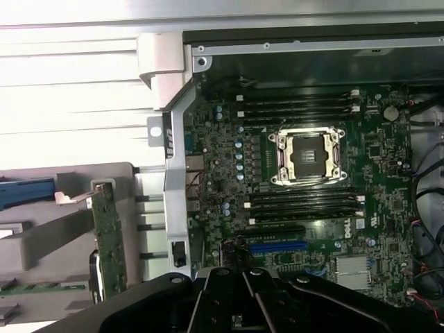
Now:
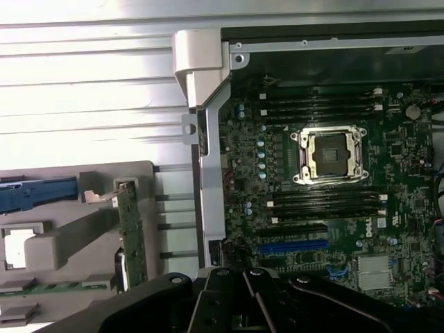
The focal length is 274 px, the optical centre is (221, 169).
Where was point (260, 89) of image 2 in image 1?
[239, 90]
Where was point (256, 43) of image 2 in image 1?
[218, 46]
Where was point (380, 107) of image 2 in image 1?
[357, 109]
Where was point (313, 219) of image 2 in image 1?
[291, 220]
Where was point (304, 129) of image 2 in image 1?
[281, 130]
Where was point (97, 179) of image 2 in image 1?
[76, 180]
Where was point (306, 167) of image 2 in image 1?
[284, 168]
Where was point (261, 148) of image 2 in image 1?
[239, 150]
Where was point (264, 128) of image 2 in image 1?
[242, 130]
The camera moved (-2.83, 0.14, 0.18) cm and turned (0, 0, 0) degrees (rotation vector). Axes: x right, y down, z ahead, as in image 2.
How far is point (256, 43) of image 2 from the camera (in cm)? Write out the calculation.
Same point in image 1: (218, 46)
Lens distortion: small
With the camera's turn undone = (218, 46) rotated by (0, 0, 0) degrees = (218, 46)
Parallax in x = 218 - 256 = -38 px
Pixels from centre = 218 - 221 = -3 px
Depth = (focal length × move right - pixels from centre × move ahead) / parallax = (274 × (-2.83) - (-3) × 0.18) / (-38) = (-775.42 - (-0.54)) / (-38) = -774.88 / (-38) = 20.4 cm
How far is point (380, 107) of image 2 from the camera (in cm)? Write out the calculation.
Same point in image 1: (357, 109)
Lens distortion: small
With the camera's turn undone = (357, 109) rotated by (0, 0, 0) degrees = (357, 109)
Parallax in x = 357 - 380 = -23 px
Pixels from centre = 357 - 221 = 136 px
Depth = (focal length × move right - pixels from centre × move ahead) / parallax = (274 × (-2.83) - 136 × 0.18) / (-23) = (-775.42 - 24.48) / (-23) = -799.9 / (-23) = 34.8 cm
